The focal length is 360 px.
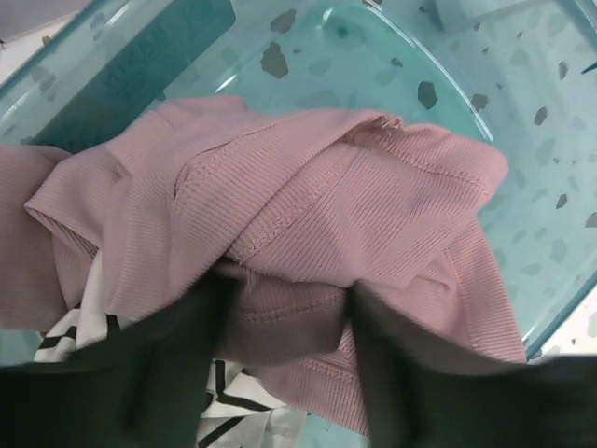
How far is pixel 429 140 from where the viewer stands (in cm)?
14.5

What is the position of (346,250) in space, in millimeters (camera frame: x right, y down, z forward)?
(14, 8, 125)

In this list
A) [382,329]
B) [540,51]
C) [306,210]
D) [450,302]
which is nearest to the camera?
[382,329]

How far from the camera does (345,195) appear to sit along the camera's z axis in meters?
0.128

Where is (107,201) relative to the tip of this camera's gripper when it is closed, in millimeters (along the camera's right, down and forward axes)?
(-73, -35, 1)

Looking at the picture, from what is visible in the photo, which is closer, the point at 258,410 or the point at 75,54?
the point at 75,54

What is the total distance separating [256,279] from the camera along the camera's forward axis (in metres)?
0.128

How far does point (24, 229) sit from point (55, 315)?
1.76 inches

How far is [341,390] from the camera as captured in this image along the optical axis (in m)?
0.158

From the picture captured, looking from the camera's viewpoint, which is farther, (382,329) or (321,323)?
(321,323)

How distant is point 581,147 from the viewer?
0.268m

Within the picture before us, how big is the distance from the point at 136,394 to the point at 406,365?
53 mm

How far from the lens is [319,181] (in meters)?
0.123

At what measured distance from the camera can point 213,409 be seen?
0.200m

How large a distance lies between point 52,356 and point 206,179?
0.119 meters

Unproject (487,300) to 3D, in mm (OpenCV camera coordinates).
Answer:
(94, 38, 186)

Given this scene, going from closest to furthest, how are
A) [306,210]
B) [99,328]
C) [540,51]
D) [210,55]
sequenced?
[306,210] < [99,328] < [210,55] < [540,51]

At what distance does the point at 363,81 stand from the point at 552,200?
16.5 centimetres

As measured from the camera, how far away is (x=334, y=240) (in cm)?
12.3

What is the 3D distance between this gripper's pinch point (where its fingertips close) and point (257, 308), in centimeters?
2.0

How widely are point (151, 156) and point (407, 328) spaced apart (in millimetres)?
106

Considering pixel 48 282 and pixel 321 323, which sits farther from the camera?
pixel 48 282

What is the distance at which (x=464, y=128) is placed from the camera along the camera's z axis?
0.837 ft

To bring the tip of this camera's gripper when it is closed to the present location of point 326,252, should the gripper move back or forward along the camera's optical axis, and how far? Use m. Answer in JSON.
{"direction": "back", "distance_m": 0.026}

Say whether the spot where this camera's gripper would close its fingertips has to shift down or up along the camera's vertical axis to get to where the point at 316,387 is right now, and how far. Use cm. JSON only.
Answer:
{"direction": "down", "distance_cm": 4.7}

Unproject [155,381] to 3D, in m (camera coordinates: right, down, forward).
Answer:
(-0.033, 0.034, 0.079)
